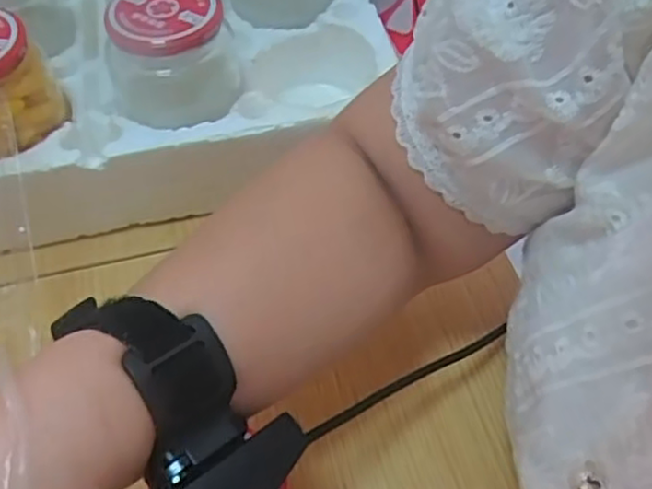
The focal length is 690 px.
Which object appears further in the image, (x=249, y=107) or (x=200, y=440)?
(x=249, y=107)

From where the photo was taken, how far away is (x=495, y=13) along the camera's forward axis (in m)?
0.27

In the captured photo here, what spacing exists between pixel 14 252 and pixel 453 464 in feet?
1.02

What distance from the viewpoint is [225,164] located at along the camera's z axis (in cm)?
44.9

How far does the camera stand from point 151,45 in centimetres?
39.0

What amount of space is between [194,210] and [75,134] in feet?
0.31

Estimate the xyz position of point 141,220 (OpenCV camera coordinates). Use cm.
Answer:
(-12.9, -1.7, 47.3)

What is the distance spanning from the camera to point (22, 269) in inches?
17.86

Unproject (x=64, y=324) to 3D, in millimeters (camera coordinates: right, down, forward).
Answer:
(-104, 32, 271)

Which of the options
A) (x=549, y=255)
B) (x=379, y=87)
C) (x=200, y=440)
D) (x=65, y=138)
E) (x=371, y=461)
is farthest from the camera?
(x=65, y=138)

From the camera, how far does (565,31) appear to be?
25.1 centimetres

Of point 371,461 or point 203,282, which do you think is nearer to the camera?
point 203,282

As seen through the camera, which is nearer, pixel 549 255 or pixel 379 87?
pixel 549 255

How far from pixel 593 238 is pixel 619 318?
38 mm

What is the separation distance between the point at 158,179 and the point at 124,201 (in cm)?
3.1

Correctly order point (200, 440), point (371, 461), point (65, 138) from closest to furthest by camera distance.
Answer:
point (200, 440), point (371, 461), point (65, 138)

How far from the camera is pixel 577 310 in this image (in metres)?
0.27

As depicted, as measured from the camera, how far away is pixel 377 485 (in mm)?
380

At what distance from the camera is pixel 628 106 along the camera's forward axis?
239 millimetres

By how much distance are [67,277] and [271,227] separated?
0.719ft

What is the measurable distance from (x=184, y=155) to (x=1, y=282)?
147mm

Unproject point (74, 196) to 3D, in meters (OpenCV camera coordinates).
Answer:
(-0.165, -0.031, 0.441)

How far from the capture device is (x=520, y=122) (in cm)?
27.1
